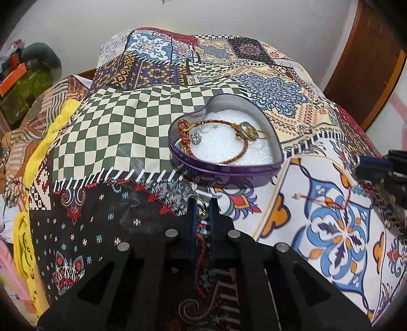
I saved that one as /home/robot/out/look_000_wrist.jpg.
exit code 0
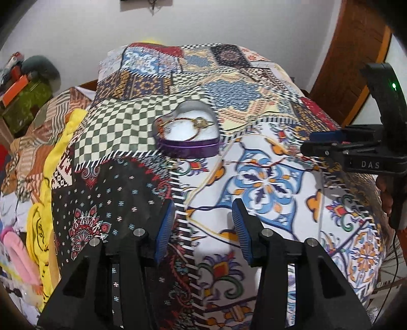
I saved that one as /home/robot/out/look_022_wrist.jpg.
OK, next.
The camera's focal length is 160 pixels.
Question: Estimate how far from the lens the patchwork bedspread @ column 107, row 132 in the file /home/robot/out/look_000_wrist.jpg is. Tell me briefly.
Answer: About 14.4 centimeters.

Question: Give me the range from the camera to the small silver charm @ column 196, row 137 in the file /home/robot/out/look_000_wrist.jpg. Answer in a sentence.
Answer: It's about 14.1 centimeters away.

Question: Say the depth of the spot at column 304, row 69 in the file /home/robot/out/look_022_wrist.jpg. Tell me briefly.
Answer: 143.7 centimeters or so.

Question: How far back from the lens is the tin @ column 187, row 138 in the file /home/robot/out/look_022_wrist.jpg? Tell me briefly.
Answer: Somewhere near 21.1 centimeters.

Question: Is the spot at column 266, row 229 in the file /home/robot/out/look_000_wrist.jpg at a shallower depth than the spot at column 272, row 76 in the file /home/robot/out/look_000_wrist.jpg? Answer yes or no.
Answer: yes

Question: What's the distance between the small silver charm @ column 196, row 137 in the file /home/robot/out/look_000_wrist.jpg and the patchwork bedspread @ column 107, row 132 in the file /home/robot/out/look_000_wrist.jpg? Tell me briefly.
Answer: Around 9.9 centimeters, point to point.

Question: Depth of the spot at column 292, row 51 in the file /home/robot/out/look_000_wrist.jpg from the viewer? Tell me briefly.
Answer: Around 111.4 centimeters.

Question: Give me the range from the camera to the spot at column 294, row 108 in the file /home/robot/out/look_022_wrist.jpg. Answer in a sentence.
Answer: That's 28.8 centimeters.

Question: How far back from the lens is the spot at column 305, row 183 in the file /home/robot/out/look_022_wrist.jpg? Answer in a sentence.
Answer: Its depth is about 15.5 centimeters.

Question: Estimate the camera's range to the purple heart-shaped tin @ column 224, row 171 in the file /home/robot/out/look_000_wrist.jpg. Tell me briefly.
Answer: Roughly 11.9 centimeters from the viewpoint.

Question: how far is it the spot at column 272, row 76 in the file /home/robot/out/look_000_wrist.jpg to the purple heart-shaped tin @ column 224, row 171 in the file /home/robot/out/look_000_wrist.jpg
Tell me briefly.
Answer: About 26.6 centimeters.

